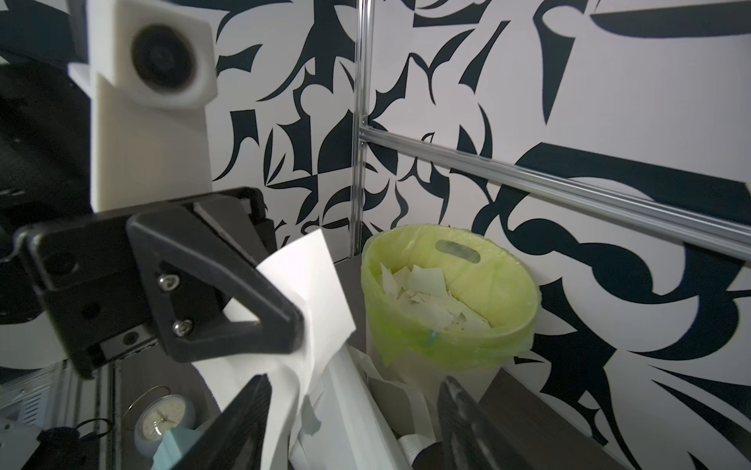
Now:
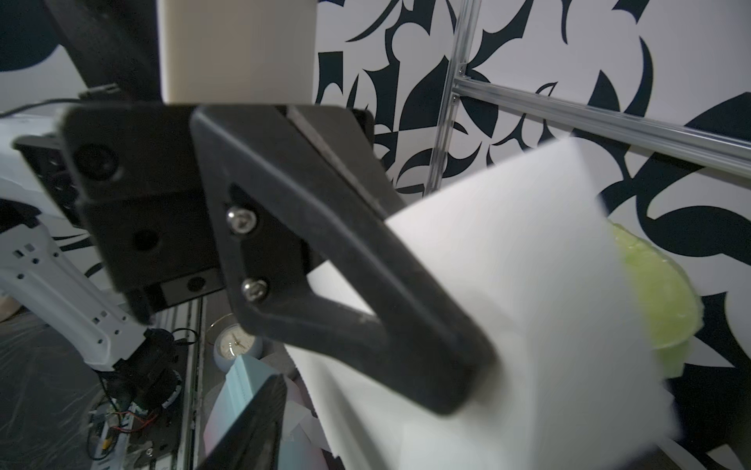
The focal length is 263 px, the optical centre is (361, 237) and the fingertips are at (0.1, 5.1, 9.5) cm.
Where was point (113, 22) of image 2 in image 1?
[24, 143]
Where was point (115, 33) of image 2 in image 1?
[26, 152]
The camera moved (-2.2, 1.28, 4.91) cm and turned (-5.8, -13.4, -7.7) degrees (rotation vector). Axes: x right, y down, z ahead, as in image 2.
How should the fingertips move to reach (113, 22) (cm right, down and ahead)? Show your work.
Match in image 1: (24, 143)
Lens distortion: small, but non-square pixels can throw off triangulation
Estimated depth ≈ 10.7 cm
Right of the camera ≈ -10.1 cm
Down from the camera ≈ -8.2 cm
From the fingertips = (right, down, depth) − fingertips = (-10.1, -8.2, 10.7) − (0.1, 5.1, 9.5) = (-10.2, -13.3, 1.2) cm
Between the fingers? no
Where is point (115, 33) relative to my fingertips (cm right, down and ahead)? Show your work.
Match in image 1: (26, 152)
Lens distortion: small, but non-square pixels can throw off triangulation
Estimated depth ≈ 10.9 cm
Right of the camera ≈ -10.2 cm
Down from the camera ≈ -7.9 cm
From the fingertips = (right, down, depth) − fingertips = (-10.2, -7.9, 10.9) − (0.1, 5.1, 9.5) = (-10.3, -13.0, 1.4) cm
Between the fingers? no
